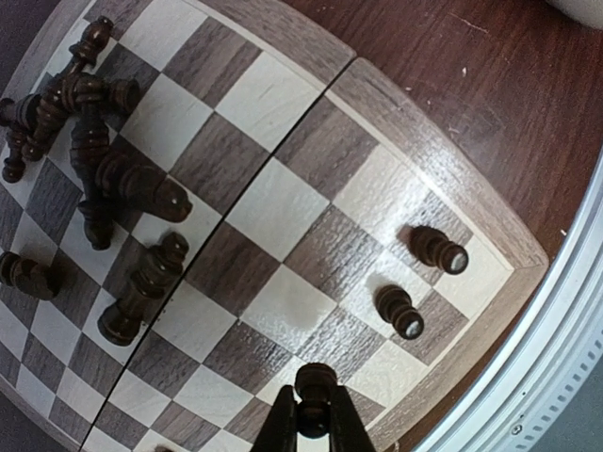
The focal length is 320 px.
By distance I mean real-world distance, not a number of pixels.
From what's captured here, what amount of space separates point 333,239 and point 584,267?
0.190 metres

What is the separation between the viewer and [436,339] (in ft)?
0.450

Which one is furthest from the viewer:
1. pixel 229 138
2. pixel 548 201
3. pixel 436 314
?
pixel 548 201

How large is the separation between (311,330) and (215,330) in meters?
0.041

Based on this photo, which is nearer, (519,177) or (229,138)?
(229,138)

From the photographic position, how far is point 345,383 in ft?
0.453

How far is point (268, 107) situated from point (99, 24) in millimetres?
85

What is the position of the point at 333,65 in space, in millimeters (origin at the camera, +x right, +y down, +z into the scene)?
(9, -66, 112)

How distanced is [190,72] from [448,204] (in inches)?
4.67

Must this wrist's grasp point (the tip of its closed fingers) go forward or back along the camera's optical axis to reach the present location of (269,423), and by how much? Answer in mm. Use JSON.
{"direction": "back", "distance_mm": 23}

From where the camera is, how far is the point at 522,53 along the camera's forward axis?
0.454ft

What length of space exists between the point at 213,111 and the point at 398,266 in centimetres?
9.7

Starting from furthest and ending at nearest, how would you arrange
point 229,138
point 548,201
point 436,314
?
point 548,201, point 436,314, point 229,138

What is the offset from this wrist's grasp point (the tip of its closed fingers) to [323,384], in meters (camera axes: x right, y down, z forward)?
(0.003, -0.004, 0.004)

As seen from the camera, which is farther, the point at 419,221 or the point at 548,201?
the point at 548,201

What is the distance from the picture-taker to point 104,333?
10.9 cm

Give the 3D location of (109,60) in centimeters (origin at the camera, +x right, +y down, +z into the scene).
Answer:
(-8.7, -7.5, 10.4)

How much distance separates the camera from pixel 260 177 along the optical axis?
0.387 feet

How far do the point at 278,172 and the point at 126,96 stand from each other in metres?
0.067

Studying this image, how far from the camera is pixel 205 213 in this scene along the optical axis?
0.390 ft

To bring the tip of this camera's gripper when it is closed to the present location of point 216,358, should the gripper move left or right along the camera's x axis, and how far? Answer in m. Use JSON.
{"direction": "left", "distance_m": 0.043}

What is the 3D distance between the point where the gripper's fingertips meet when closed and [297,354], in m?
0.040

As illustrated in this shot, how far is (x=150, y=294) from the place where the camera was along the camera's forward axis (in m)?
0.110

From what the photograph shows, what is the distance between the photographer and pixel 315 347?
0.133 metres

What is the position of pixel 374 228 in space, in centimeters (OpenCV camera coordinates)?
(2.6, -0.3, 12.5)

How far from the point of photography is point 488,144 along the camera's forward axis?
0.147 metres
